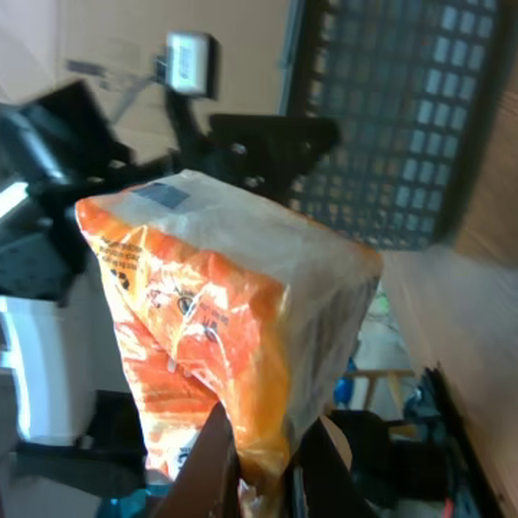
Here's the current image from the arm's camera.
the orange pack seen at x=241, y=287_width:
5cm.
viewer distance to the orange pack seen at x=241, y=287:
7cm.
